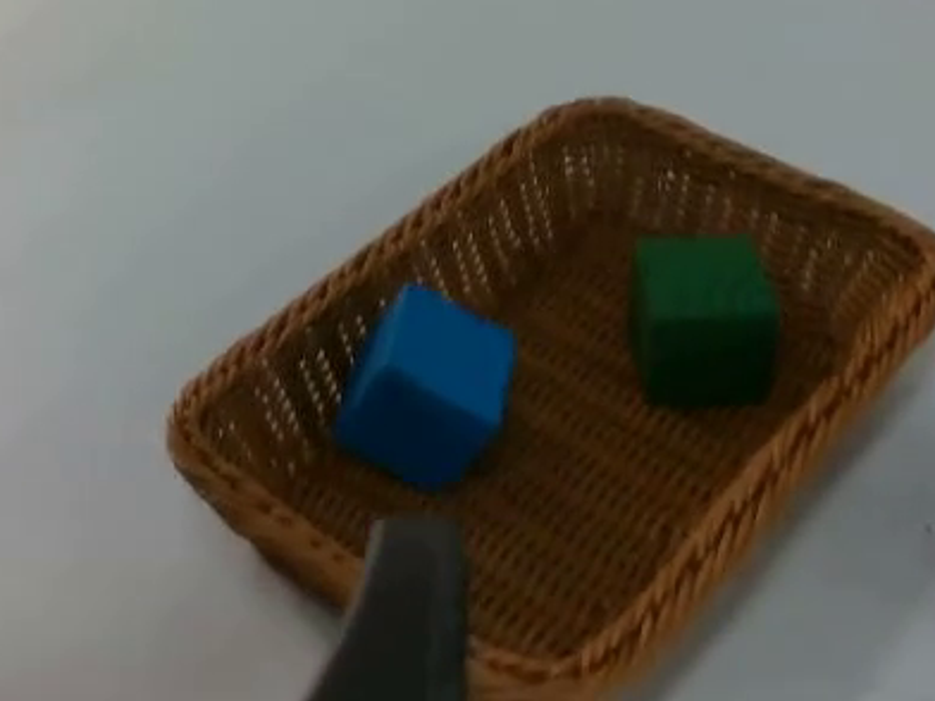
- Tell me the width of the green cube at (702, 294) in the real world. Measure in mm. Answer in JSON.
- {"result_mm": 58}
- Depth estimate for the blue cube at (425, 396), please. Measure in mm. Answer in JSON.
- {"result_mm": 537}
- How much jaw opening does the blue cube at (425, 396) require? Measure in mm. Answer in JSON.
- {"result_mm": 61}
